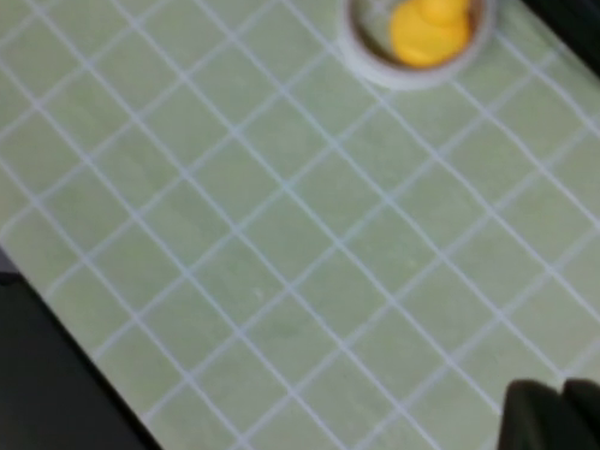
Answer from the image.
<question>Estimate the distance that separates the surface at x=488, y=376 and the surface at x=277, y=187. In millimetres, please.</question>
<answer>165</answer>
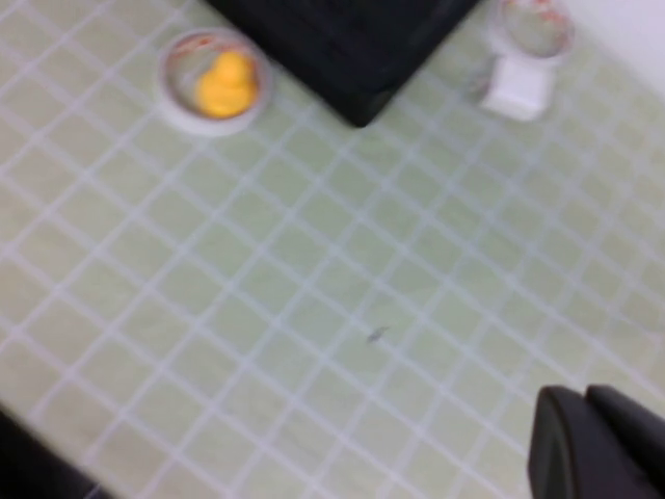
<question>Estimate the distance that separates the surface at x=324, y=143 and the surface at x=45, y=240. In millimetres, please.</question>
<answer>239</answer>
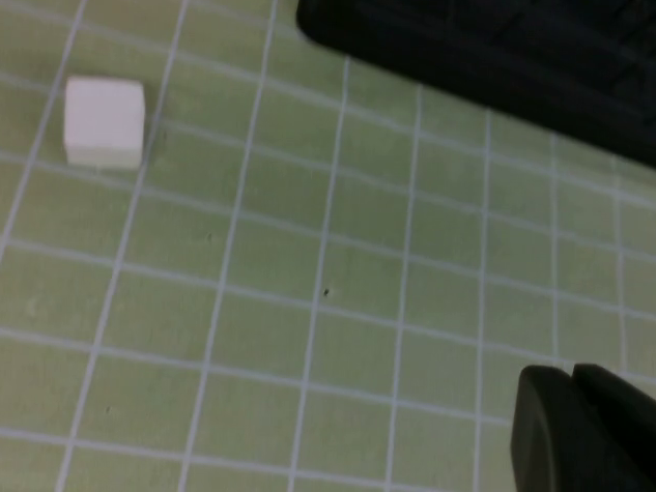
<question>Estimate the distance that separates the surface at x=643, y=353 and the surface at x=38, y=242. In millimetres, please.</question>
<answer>332</answer>
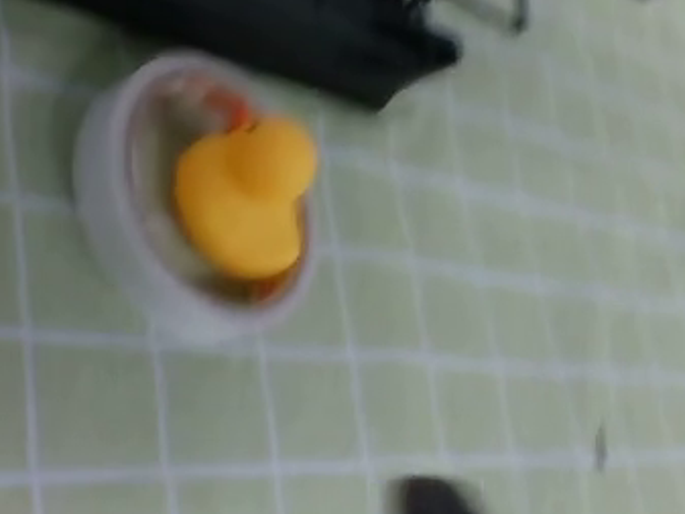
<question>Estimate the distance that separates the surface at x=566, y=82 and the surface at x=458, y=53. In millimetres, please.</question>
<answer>171</answer>
